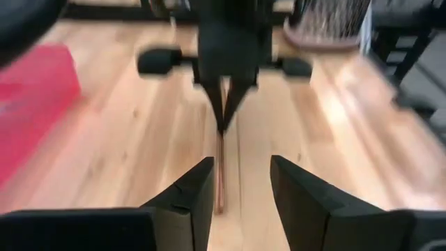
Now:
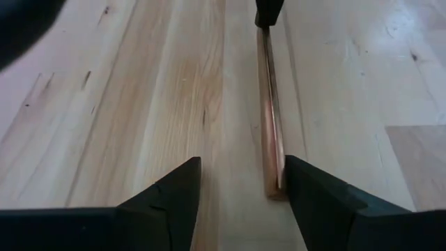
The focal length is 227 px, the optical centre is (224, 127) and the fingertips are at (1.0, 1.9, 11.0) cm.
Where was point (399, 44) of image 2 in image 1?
[293, 147]
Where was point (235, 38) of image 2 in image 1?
[209, 138]
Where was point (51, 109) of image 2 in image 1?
[104, 175]
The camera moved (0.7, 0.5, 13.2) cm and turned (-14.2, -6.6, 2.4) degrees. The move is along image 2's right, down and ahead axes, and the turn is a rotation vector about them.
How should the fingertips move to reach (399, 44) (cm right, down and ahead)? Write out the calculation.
Match in image 1: (293, 147)
Lens distortion: small
Corrected for the turn = (293, 147) rotated by (14.2, 6.6, -2.4) degrees = (323, 86)
Disparity in x = 323 - 399 = -76 px
Pixels from centre = 323 - 224 = 99 px
Depth = (focal length * move right - pixels from centre * move ahead) / disparity = (227 * 0.7 - 99 * 13.2) / (-76) = (158.9 - 1306.8) / (-76) = -1147.9 / (-76) = 15.1 cm
Right of the camera: about 11.8 cm
Down from the camera: about -5.7 cm
From the fingertips = (right, down, depth) - fingertips = (11.8, -5.7, 15.1) - (1.0, 1.9, 11.0) = (10.8, -7.6, 4.1) cm
Between the fingers? no
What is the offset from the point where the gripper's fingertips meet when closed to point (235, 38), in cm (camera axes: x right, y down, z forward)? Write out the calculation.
Match in image 1: (209, 138)
Lens distortion: small
Corrected for the turn = (209, 138) rotated by (14.2, 6.6, -2.4) degrees = (235, 81)
Disparity in y = 81 - 38 = 43 px
Pixels from centre = 81 - 127 = -46 px
Depth = (focal length * move down - pixels from centre * move ahead) / disparity = (227 * 0.5 - (-46) * 13.2) / 43 = (113.5 - (-607.2)) / 43 = 720.7 / 43 = 16.8 cm
Right of the camera = (x - centre x) * depth / focal length = (235 - 224) * 16.8 / 227 = 0.8 cm
Down from the camera = (y - centre y) * depth / focal length = (38 - 127) * 16.8 / 227 = -6.6 cm
From the fingertips = (right, down, depth) - fingertips = (0.8, -6.6, 16.8) - (1.0, 1.9, 11.0) = (-0.2, -8.5, 5.8) cm
Between the fingers? no
